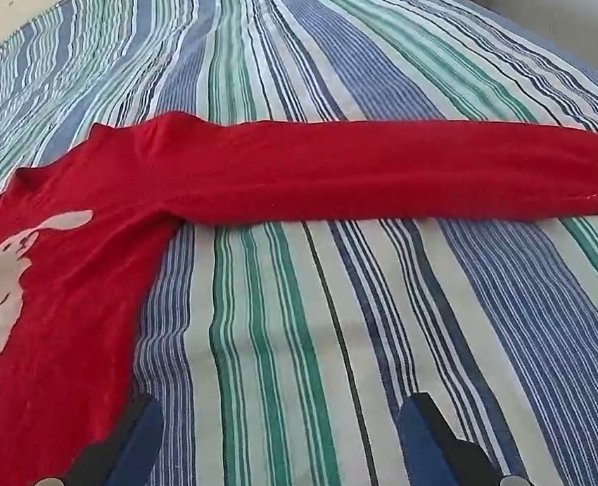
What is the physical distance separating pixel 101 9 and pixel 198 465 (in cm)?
159.2

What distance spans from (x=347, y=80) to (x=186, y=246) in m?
0.217

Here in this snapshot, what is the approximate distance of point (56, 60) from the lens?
1.209 meters

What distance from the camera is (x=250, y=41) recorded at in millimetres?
559

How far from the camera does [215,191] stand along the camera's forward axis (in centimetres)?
29.9

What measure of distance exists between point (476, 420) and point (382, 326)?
0.063 m

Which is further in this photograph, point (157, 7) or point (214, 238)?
point (157, 7)

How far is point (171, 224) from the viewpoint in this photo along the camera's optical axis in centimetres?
29.7

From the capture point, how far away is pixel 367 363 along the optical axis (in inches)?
7.30

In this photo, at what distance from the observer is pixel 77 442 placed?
0.182 meters

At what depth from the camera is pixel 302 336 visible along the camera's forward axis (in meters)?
0.204

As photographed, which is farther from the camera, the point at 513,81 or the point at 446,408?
the point at 513,81

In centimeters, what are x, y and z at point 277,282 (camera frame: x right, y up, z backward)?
(-1.2, -2.2, -23.4)

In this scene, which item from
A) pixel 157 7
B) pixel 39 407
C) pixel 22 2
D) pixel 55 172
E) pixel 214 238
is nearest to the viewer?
pixel 39 407

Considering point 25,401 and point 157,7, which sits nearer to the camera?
point 25,401

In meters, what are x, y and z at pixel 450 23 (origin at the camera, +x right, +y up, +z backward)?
(0.166, 0.243, -0.412)

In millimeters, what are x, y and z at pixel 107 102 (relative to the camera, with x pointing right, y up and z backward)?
(-273, 211, -566)

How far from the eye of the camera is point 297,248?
0.250m

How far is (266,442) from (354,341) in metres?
0.061

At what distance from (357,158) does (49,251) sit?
0.255 meters

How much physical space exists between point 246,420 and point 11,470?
0.143 metres

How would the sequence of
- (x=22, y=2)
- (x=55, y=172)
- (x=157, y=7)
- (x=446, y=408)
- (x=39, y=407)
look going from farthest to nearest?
(x=22, y=2) → (x=157, y=7) → (x=55, y=172) → (x=39, y=407) → (x=446, y=408)

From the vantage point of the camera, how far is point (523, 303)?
18.5 centimetres
